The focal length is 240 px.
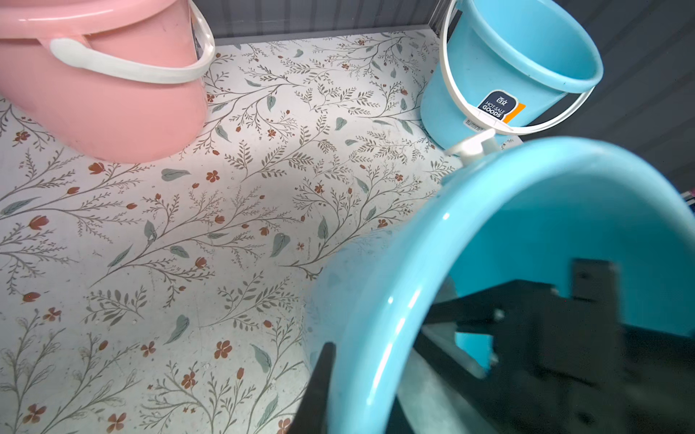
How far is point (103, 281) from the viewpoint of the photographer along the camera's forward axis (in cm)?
25.1

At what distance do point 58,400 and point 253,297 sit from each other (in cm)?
17.1

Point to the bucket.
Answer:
(376, 300)

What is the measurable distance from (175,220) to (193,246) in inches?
1.49

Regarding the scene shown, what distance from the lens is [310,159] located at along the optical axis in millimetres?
375

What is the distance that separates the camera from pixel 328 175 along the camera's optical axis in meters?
0.372

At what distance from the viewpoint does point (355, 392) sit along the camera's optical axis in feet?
0.188

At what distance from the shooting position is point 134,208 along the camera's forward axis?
0.286 metres

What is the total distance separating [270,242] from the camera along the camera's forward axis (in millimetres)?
309

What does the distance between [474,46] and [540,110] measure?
129mm

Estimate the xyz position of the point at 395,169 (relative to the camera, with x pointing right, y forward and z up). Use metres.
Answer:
(0.081, 0.409, 0.075)

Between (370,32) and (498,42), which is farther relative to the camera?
(370,32)

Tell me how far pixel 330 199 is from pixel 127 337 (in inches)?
10.32

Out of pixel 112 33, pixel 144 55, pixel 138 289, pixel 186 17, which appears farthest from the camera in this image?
pixel 138 289

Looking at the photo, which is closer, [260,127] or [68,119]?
[68,119]

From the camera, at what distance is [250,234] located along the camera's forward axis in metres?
0.307

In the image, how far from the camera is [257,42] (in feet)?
1.462

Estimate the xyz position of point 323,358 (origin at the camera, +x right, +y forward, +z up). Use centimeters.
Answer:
(-0.7, 7.6, -4.1)
